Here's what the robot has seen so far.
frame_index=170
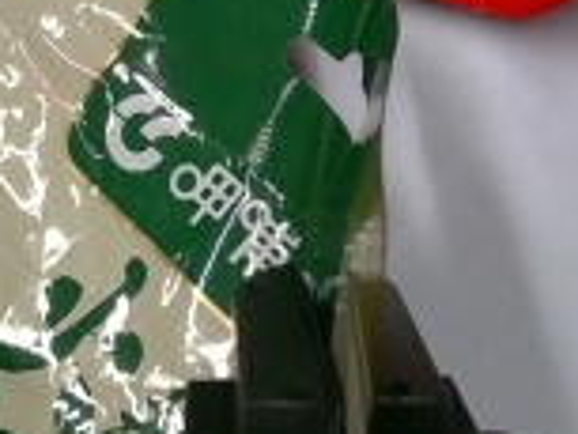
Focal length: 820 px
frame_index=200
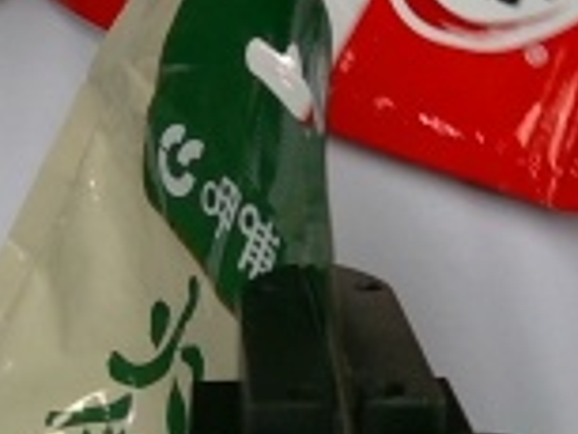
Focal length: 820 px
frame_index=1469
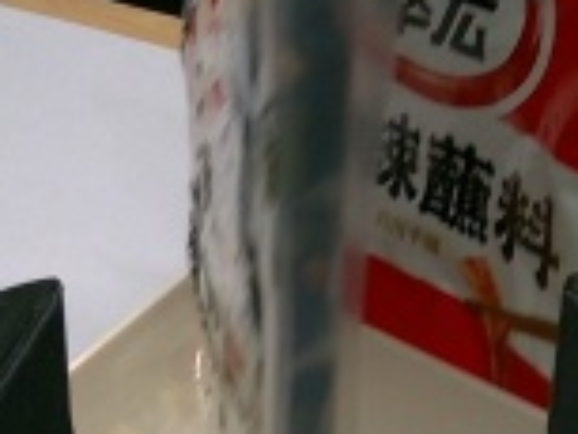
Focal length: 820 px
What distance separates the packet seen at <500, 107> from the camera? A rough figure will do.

Approx. 21cm.

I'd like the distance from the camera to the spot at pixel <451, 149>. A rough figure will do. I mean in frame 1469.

Approx. 23cm.

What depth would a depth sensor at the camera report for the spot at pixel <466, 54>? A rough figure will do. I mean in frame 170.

Approx. 12cm.

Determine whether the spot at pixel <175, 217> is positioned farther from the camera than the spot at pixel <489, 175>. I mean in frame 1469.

Yes.

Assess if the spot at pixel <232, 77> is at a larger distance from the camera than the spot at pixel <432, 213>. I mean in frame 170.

No.

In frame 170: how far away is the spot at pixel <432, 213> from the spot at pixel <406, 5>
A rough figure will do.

Approx. 3cm.

